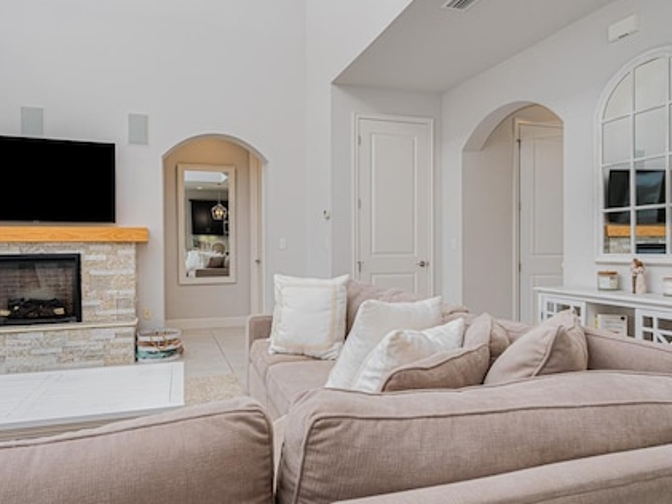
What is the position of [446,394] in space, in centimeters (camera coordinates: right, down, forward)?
(20, 27, 90)

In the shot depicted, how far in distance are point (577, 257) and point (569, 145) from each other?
84cm

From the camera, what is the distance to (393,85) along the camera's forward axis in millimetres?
4756

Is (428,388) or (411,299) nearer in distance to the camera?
(428,388)

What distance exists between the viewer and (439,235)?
504cm

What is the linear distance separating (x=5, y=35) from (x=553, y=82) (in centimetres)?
482

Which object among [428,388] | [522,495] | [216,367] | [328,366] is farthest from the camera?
[216,367]

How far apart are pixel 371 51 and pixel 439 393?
355 centimetres

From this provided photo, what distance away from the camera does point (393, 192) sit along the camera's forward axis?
4.88 metres

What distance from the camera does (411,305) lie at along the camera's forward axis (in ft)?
6.54

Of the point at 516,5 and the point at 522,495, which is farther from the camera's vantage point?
the point at 516,5

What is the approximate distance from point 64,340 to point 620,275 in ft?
14.4

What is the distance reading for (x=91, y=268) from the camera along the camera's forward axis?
14.1 ft

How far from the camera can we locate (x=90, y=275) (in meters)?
4.30

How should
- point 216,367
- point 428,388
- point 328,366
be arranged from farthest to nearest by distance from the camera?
point 216,367 → point 328,366 → point 428,388

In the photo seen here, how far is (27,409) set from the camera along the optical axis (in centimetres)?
181

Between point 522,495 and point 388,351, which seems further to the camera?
point 388,351

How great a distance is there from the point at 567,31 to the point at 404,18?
4.05 ft

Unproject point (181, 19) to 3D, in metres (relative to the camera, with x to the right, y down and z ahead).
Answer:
(-1.60, -2.39, 4.88)

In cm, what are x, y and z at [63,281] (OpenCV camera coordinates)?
(-256, 28, 435)

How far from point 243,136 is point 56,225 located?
204 centimetres

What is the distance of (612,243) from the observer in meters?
3.29

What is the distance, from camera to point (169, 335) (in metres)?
4.48
